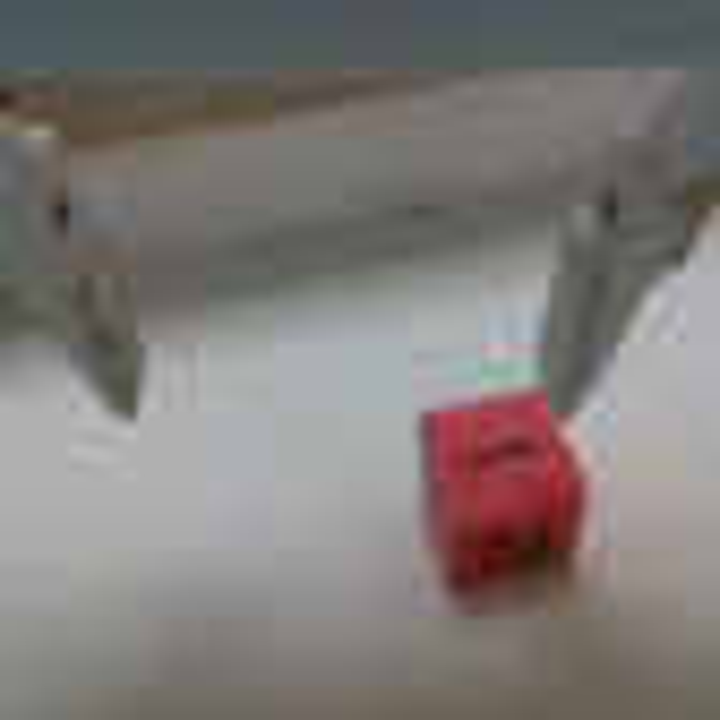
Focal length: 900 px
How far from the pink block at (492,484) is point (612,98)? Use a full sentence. Measured point to point, point (612,98) and the pink block at (492,484) are 0.157m apart.
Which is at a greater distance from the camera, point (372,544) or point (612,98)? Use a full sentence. Of the pair point (372,544) and point (612,98), the one farther out is point (612,98).
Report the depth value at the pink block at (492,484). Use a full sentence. From the lens, the pink block at (492,484) is about 0.217m away.
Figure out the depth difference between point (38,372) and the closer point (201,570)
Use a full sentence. From the camera, point (38,372) is more distant than point (201,570) by 0.042m.
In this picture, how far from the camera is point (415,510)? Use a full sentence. The z-distance from the camera to point (415,510) is 0.254m.
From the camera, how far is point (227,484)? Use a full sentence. In this image, the depth of point (227,484) is roughly 0.261m.
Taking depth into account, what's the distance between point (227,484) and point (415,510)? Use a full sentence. The vector from point (227,484) to point (415,510) has a length of 0.055m.
